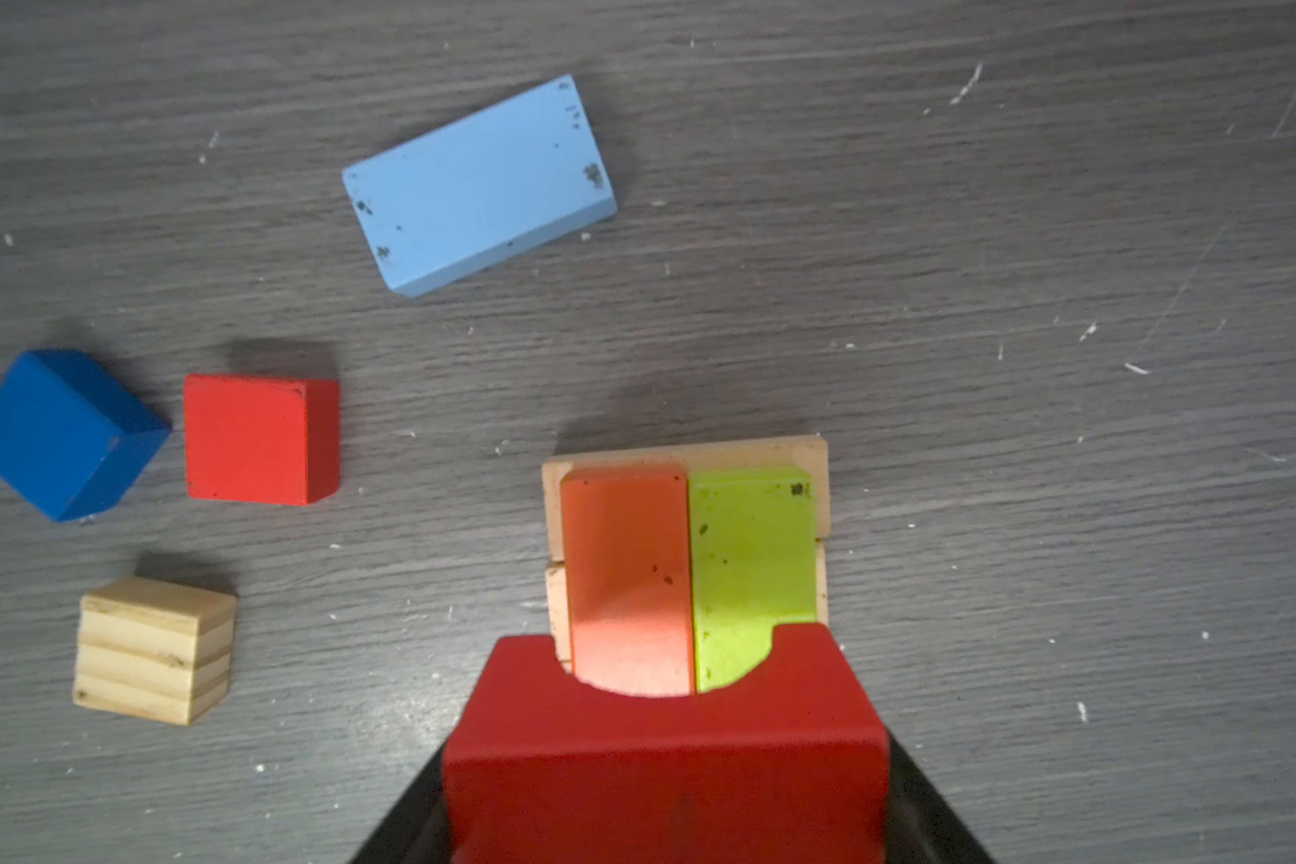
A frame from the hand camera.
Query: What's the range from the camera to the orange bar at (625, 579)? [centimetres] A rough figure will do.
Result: 13cm
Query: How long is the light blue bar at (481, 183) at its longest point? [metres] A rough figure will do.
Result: 0.06m
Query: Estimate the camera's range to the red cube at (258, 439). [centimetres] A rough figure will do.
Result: 14cm
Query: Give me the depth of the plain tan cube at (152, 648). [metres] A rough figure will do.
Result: 0.15m
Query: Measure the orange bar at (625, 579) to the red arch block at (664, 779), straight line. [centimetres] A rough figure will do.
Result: 6cm
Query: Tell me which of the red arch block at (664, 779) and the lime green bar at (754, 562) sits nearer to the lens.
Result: the red arch block
